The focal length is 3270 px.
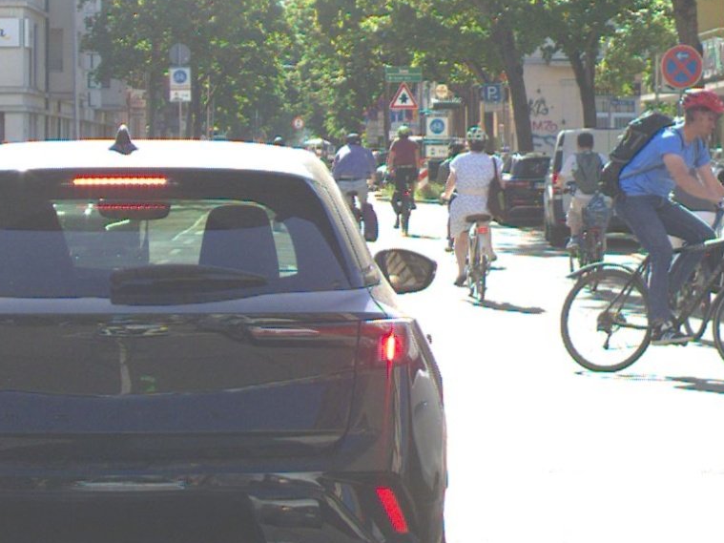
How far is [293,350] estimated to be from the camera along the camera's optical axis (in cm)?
831

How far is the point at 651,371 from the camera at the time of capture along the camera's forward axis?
21873mm

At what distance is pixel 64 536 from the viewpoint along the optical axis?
822cm

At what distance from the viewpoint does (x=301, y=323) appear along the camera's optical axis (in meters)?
8.26

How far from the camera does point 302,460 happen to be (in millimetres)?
8267

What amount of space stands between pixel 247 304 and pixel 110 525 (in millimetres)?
659

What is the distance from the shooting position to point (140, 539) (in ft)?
27.3

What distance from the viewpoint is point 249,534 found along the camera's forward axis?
26.9 ft

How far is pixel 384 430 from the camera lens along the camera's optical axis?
8368 mm

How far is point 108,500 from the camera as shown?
8.22 m

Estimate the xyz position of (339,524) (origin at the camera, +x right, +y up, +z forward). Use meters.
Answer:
(-0.06, -0.64, 8.38)

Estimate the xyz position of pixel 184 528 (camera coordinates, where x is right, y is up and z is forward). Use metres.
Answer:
(-0.45, -0.65, 8.32)

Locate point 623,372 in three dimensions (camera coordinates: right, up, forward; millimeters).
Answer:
(1718, -660, 21545)
